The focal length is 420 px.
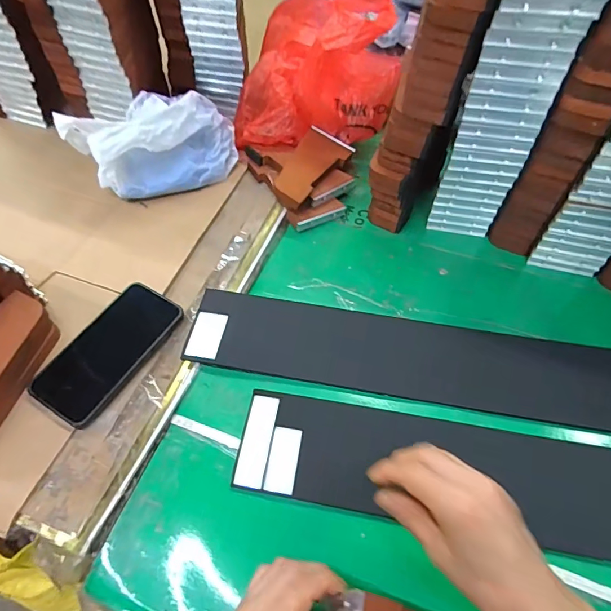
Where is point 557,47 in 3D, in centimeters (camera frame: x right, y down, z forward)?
(22.5, -23.1, 38.3)

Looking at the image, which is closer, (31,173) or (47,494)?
(47,494)

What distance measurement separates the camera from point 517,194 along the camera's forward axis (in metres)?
0.512

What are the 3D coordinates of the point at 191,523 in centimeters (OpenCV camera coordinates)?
(-10.1, 19.3, 37.5)

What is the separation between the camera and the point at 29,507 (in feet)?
1.236

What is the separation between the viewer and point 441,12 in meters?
0.389

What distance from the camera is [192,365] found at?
18.12 inches

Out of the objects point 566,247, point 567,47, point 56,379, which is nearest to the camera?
point 567,47

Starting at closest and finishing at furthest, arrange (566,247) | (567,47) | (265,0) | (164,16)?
(567,47)
(566,247)
(164,16)
(265,0)

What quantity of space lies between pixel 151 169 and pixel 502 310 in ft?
1.615

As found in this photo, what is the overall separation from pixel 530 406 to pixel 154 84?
73.0cm

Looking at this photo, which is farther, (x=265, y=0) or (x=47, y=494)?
(x=265, y=0)

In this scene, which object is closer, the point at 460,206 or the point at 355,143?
the point at 460,206

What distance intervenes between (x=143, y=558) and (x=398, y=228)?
0.475 m

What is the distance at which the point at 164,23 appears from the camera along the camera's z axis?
0.617 m

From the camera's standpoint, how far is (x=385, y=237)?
0.587 metres

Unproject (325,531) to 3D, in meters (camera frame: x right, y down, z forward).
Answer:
(0.017, 0.196, 0.372)

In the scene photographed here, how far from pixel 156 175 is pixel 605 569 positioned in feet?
2.121

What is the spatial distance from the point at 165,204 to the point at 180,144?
0.086 meters

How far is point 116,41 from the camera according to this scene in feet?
1.734

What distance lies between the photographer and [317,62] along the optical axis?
52.6 centimetres

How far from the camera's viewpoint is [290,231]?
58.8 cm

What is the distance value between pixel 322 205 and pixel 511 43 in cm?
28.2
